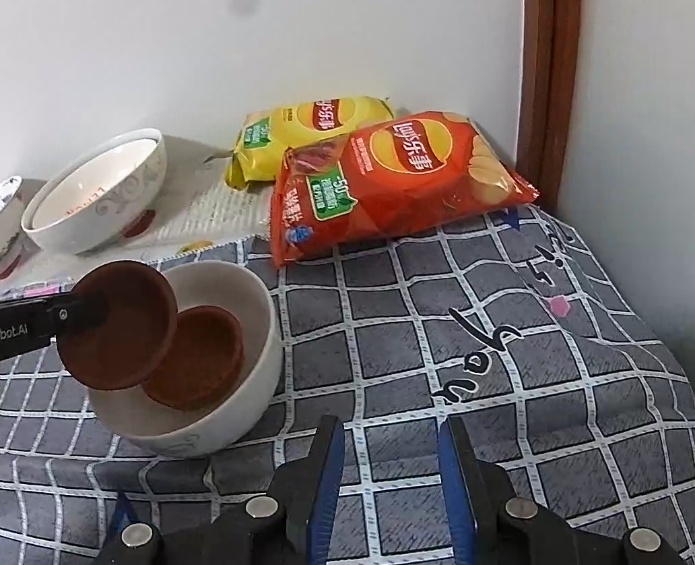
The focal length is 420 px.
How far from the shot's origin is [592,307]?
0.255 metres

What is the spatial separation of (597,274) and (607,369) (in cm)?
14.9

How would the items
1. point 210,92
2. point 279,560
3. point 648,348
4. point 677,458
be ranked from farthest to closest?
point 210,92
point 648,348
point 677,458
point 279,560

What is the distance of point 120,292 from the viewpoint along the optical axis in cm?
21.1

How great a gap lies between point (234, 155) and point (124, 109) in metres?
0.222

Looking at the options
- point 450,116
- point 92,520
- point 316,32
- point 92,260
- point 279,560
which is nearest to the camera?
point 279,560

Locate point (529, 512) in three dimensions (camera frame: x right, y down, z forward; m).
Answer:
(0.035, 0.045, 0.067)

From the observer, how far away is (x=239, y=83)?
45.9cm

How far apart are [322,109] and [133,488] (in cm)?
38.2

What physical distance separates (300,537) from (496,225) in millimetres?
300

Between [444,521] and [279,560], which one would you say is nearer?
[279,560]

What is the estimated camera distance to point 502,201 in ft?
0.979

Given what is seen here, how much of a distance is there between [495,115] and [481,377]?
42.2cm

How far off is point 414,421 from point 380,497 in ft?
0.144

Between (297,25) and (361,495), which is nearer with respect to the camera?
(361,495)

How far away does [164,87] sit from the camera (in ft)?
1.469

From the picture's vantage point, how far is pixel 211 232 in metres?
0.384

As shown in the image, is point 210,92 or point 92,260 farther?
point 210,92

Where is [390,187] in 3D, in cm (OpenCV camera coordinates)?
(3.0, -6.9, 29.5)

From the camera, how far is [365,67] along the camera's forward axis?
45.7 cm

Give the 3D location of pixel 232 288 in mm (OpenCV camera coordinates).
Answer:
(-72, 3, 252)

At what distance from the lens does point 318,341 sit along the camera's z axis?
0.264 m

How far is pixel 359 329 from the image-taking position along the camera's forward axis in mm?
260
